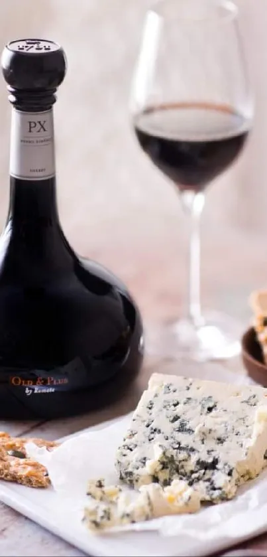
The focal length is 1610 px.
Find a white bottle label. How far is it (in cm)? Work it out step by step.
Location: (32, 145)
Endpoints: (32, 112), (32, 179)
Size in pixels = 179 - 112 = 67 px
Physical size ~ 3.7 cm
Depth = focal length * physical size / size in pixels = 1610 * 3.7 / 67 = 88.9 cm
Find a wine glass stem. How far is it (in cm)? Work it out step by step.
Location: (194, 254)
Endpoints: (193, 193), (195, 326)
Size in pixels = sqrt((195 - 193)**2 + (326 - 193)**2) = 133 px
Physical size ~ 9.2 cm
Depth = focal length * physical size / size in pixels = 1610 * 9.2 / 133 = 111.4 cm
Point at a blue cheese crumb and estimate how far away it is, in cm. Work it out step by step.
Location: (139, 505)
Endpoints: (83, 517), (197, 494)
Size in pixels = sqrt((197 - 83)**2 + (517 - 494)**2) = 116 px
Physical size ~ 5.9 cm
Depth = focal length * physical size / size in pixels = 1610 * 5.9 / 116 = 81.9 cm
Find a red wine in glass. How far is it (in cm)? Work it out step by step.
Location: (191, 141)
Endpoints: (138, 137), (244, 143)
Size in pixels = sqrt((244 - 138)**2 + (143 - 137)**2) = 106 px
Physical size ~ 6.9 cm
Depth = focal length * physical size / size in pixels = 1610 * 6.9 / 106 = 104.8 cm
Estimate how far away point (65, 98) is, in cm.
132.8
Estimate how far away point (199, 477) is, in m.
0.84
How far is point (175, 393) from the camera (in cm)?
89.0
